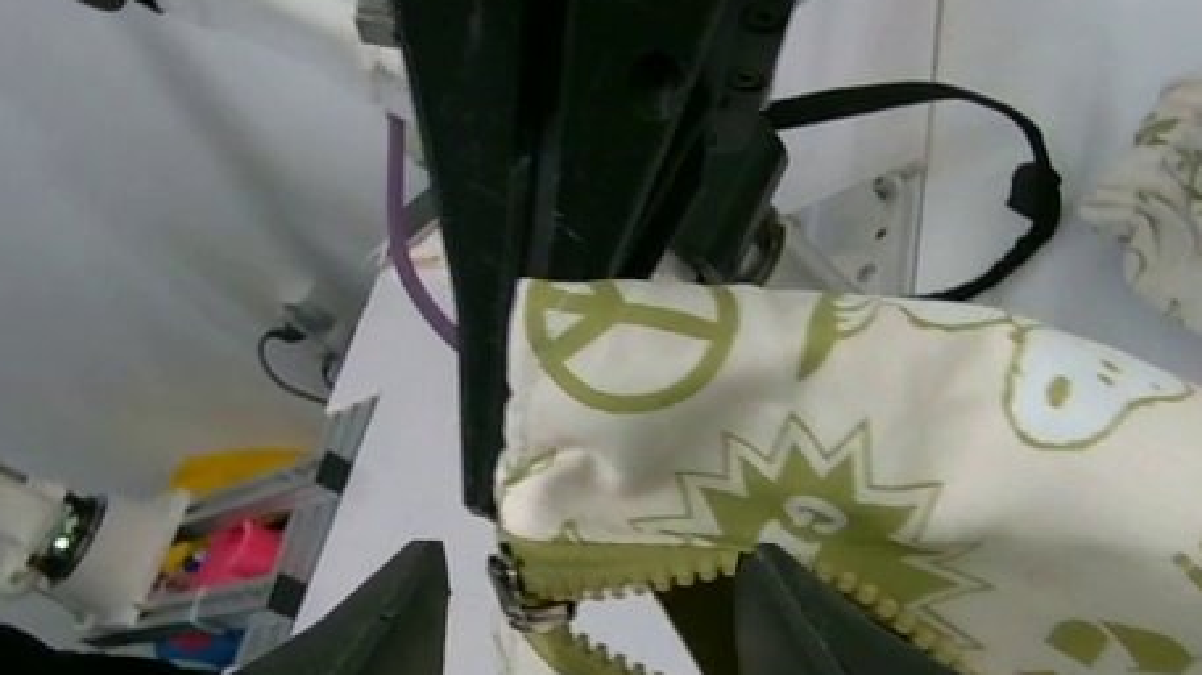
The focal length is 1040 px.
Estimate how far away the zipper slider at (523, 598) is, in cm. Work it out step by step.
Physical size ≈ 1.5 cm
Endpoints: (487, 567), (559, 629)
Size in the image = sqrt((559 - 487)^2 + (629 - 567)^2) = 95 px
Depth = focal length * physical size / size in the image = 1040 * 1.5 / 95 = 16.4 cm
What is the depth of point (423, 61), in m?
0.14
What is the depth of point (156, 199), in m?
1.22
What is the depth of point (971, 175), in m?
0.52
